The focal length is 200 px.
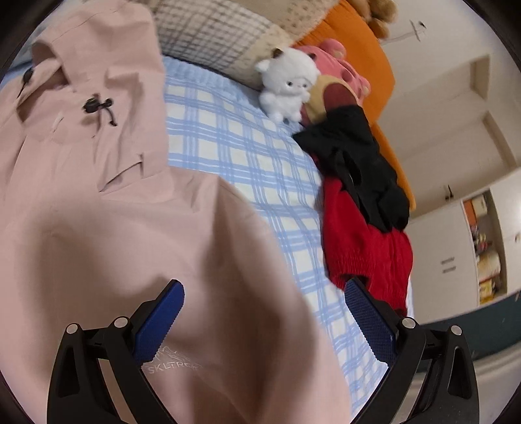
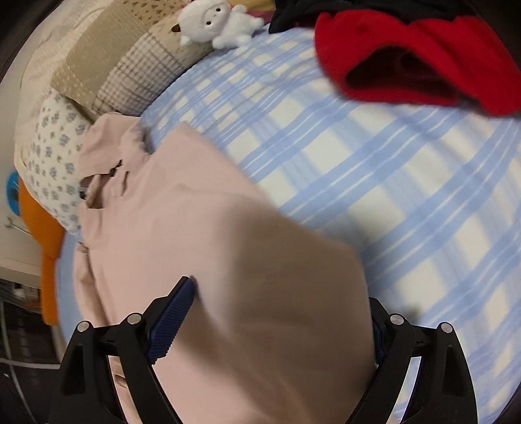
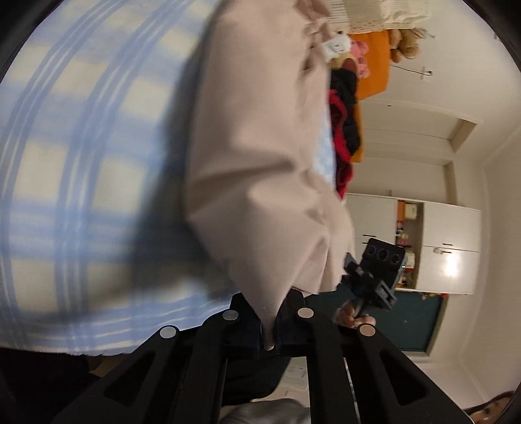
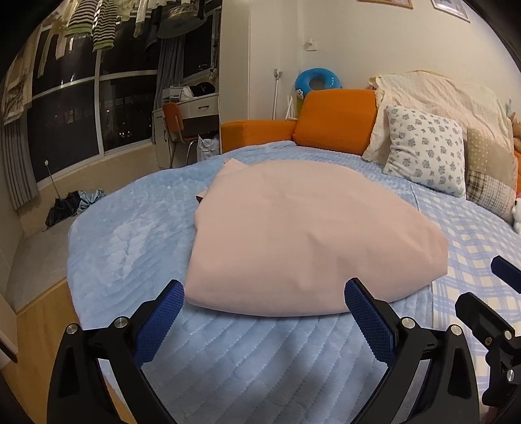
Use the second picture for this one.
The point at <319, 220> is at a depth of 12.9 cm.
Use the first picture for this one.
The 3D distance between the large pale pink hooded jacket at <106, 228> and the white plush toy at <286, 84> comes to 38.9 cm.
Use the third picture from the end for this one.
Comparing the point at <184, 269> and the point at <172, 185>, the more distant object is the point at <172, 185>.
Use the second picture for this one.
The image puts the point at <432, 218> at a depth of 9.2 cm.
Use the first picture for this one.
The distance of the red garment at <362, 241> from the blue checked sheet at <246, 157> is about 22.8 cm.
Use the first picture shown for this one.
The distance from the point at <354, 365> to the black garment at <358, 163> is 45.2 cm.
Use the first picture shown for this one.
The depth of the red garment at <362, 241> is 30.2 cm.
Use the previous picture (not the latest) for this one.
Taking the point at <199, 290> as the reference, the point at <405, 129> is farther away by 165.5 cm.
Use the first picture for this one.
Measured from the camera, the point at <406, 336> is 5.5 cm away.
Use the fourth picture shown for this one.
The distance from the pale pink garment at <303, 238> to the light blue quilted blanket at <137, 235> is 28.7 cm.
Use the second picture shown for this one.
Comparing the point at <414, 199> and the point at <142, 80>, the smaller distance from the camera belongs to the point at <414, 199>.
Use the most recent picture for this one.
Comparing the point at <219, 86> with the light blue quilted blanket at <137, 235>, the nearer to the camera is the light blue quilted blanket at <137, 235>.
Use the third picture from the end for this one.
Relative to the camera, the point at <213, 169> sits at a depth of 16.9 cm.
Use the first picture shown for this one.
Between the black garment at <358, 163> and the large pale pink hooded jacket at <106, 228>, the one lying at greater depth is the black garment.
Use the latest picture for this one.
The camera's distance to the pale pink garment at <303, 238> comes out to 19.5 cm.
